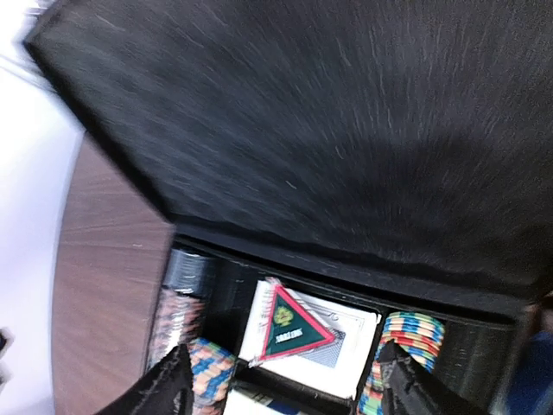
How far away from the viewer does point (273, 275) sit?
0.696 ft

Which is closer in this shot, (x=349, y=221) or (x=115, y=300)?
(x=349, y=221)

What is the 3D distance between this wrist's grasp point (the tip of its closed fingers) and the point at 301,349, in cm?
10.6

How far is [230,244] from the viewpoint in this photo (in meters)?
0.227

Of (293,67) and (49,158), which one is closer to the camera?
(293,67)

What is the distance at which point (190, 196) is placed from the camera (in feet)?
0.716

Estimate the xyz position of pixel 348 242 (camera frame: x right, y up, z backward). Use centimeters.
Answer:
(4.2, -2.3, -17.8)

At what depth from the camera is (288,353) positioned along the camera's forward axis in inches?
7.50

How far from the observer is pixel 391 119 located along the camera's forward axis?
0.297 feet

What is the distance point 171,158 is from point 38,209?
49.5 cm

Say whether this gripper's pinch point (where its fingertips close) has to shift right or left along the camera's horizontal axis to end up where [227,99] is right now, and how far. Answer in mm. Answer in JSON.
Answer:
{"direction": "left", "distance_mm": 23}

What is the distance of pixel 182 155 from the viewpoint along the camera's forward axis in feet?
0.555

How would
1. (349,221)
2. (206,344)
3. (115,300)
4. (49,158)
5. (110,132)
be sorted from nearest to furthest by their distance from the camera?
(349,221), (110,132), (206,344), (115,300), (49,158)

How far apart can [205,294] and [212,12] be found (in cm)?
21.8

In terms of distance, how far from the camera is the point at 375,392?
0.153 m

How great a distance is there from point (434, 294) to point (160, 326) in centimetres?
22.0

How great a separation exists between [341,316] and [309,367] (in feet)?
0.144

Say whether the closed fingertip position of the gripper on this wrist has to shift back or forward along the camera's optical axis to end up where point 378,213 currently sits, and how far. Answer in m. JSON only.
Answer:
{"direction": "forward", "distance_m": 0.050}

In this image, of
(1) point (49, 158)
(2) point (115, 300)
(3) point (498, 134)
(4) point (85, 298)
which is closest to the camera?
(3) point (498, 134)

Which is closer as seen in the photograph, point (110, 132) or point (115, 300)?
point (110, 132)

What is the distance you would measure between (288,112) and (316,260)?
0.113 m

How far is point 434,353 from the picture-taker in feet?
0.491

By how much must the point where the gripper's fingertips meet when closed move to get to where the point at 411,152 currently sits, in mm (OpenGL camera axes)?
(46, 74, -7)

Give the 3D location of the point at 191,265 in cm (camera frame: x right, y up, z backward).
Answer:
(-7.5, -5.1, -23.6)

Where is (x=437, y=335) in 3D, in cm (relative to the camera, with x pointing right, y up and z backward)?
(9.8, -8.0, -15.2)

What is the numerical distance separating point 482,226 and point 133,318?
0.356 meters

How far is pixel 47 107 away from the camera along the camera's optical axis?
46.1cm
